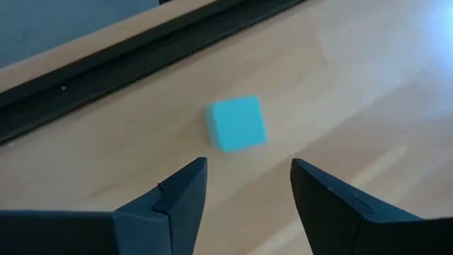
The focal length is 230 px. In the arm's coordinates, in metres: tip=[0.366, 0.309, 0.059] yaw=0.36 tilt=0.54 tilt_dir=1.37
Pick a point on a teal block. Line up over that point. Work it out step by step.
Teal block: pixel (235, 120)
Where the gripper would land: (220, 165)
Error right in the image ≈ 0.002 m
Error up in the image ≈ 0.028 m
Image right, in the arm's axes = (cos(yaw), sin(yaw)) = (cos(0.36), sin(0.36)) = (0.936, 0.352)
Image up, in the arm's axes = (-sin(yaw), cos(yaw)) = (-0.352, 0.936)
Move = error right · image right + error up · image up = 0.002 · (0.936, 0.352) + 0.028 · (-0.352, 0.936) = (-0.008, 0.027) m
New position = tip + move = (0.366, 0.309) + (-0.008, 0.027) = (0.358, 0.336) m
Length of the move = √((-0.008)² + 0.027²) = 0.028 m
Lined up already (within 0.02 m)? 0.028 ≥ 0.02, so no
